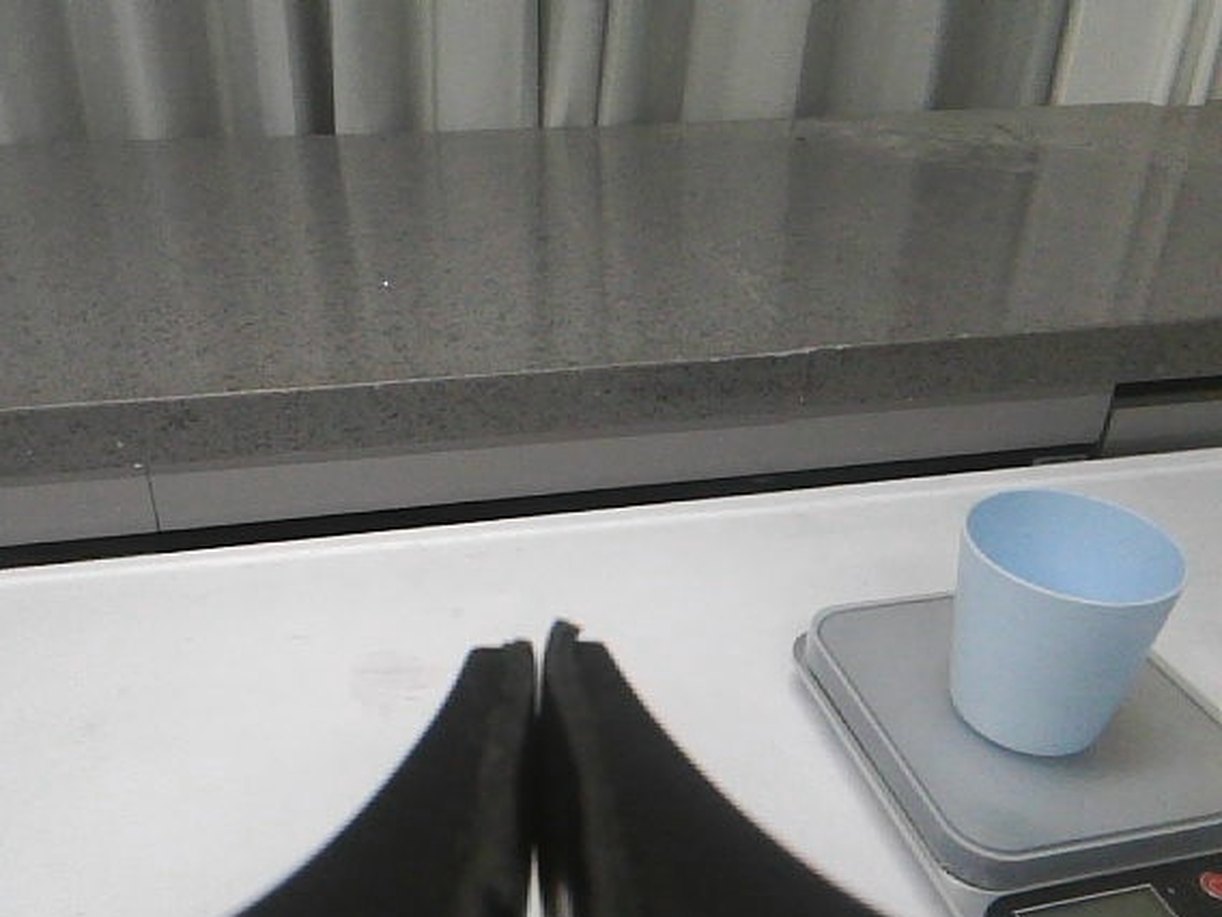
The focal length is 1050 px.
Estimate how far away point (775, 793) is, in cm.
43.9
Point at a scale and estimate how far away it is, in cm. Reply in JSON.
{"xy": [1076, 866], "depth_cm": 37.2}
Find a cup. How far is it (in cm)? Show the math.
Position in the image: (1100, 571)
Edge pixels: (1024, 752), (1088, 497)
Apparent span = √((1088 - 1024)² + (752 - 497)²) = 263 px
Real span ≈ 10.1 cm
Distance from the camera = focal length · real span / apparent span = 1050 · 10.1 / 263 = 40.3 cm
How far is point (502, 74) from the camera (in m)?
1.11
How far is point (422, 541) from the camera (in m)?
0.61
